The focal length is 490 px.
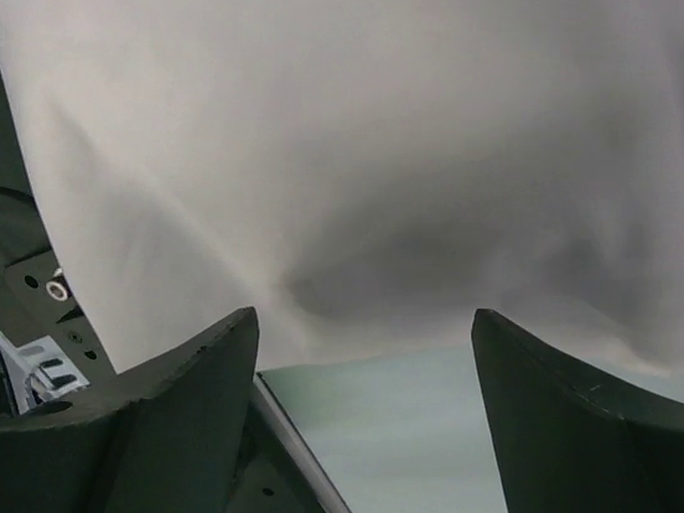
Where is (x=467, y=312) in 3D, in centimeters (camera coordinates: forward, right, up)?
(16.9, 4.5, -2.0)

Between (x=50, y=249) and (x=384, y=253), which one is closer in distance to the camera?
(x=384, y=253)

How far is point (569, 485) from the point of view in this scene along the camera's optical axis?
76mm

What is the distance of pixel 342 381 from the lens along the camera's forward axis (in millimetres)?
205

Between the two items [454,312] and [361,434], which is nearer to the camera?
[454,312]

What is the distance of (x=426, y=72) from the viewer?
133mm

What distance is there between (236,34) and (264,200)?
53 millimetres

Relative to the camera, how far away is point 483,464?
20.7cm

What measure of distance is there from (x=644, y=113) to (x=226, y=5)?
4.68 inches

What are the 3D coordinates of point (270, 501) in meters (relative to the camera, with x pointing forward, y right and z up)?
(0.255, -0.038, -0.129)

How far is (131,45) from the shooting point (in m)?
0.154

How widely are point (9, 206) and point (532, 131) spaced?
19.6 cm

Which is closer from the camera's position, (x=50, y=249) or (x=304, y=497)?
(x=50, y=249)

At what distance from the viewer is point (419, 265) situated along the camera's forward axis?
0.543ft

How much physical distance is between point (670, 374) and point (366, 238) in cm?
11.5

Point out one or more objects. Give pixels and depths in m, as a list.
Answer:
- white cloth (400, 124): 0.143 m

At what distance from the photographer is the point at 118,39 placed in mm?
154

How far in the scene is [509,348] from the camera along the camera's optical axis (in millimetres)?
108
